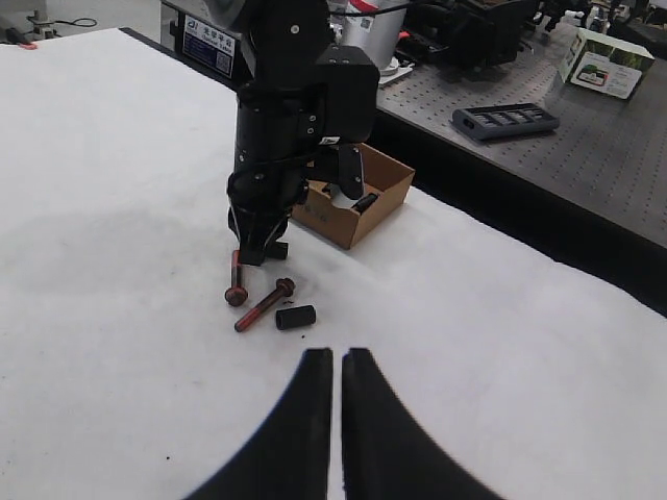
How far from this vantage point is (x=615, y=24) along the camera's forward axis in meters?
1.528

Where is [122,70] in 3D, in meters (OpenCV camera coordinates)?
(-0.340, -0.247, 0.808)

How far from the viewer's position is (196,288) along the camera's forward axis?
48.8 cm

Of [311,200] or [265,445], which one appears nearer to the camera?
[265,445]

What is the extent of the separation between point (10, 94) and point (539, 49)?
1.182m

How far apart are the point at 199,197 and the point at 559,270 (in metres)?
0.454

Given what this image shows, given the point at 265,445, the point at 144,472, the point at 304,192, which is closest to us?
the point at 265,445

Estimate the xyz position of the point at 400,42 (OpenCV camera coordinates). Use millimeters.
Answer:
(124, -362, 999)

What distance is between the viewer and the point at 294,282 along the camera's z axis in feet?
1.714

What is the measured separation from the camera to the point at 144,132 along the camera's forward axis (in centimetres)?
68.1

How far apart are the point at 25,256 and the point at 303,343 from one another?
0.271 meters

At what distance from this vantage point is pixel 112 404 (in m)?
0.381

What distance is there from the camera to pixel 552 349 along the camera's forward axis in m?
0.527

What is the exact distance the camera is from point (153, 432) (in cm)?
37.1

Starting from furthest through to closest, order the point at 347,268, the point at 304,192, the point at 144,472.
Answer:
the point at 347,268
the point at 304,192
the point at 144,472

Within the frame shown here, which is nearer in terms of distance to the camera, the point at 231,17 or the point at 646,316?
the point at 231,17

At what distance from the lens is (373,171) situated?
2.287 ft

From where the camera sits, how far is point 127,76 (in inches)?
31.37

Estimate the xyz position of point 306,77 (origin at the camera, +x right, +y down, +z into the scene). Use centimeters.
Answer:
(-2.3, -11.0, 37.6)

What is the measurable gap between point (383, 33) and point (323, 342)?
1.857 ft

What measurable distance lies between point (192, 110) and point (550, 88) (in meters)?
0.741

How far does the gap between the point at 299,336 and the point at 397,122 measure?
424 millimetres

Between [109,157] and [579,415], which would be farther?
[109,157]
